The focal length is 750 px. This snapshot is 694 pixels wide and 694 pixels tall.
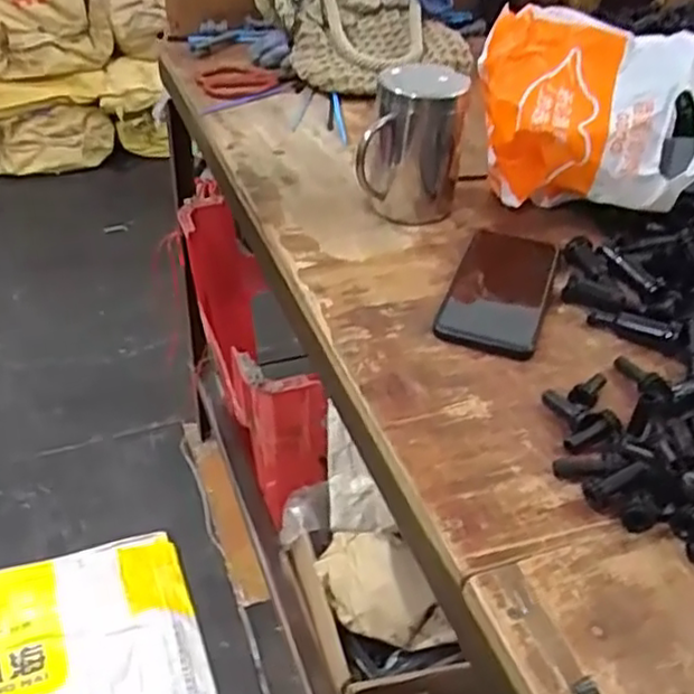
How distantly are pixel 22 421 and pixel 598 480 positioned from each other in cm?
129.6

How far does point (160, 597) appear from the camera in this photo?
1.157m

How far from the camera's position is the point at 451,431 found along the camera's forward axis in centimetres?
47.5

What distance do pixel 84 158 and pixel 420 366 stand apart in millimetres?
1858

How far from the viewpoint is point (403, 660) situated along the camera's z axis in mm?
913

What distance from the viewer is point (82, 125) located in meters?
2.073

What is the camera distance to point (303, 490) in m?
1.050

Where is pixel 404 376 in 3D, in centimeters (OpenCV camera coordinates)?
(3.9, 2.0, 51.2)

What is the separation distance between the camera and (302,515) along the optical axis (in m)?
1.029

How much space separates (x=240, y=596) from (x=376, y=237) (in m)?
0.752

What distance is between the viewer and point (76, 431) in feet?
4.581

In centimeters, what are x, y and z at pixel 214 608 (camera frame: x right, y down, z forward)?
(-21.0, 41.4, 117.6)

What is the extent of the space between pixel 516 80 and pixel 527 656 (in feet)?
1.544

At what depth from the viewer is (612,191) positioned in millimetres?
628

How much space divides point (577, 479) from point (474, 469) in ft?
0.199

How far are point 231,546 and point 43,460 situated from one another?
1.285 ft

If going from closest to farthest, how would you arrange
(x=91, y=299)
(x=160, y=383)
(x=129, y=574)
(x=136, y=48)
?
(x=129, y=574) < (x=160, y=383) < (x=91, y=299) < (x=136, y=48)

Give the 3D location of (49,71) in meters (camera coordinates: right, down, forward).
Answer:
(-0.785, -0.728, 1.980)

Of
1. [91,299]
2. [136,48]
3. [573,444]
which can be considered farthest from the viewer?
[136,48]

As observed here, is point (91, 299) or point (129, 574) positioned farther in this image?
point (91, 299)

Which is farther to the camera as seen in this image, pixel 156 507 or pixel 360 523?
pixel 156 507

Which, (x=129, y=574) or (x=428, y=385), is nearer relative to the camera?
(x=428, y=385)

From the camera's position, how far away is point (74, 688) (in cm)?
103.4
